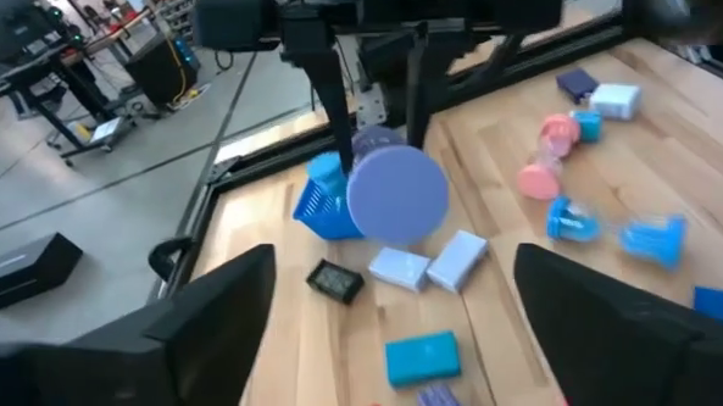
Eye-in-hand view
Prompt: Starting above the dark blue block at <722, 304>, does the gripper need to move right in the image to reach the white power adapter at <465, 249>?
a) no
b) yes
Response: a

Prompt: To make the white power adapter's bounding box enclose the dark blue block at <722, 304> as well, do you extend it on the right or left side?
a) left
b) right
Response: b

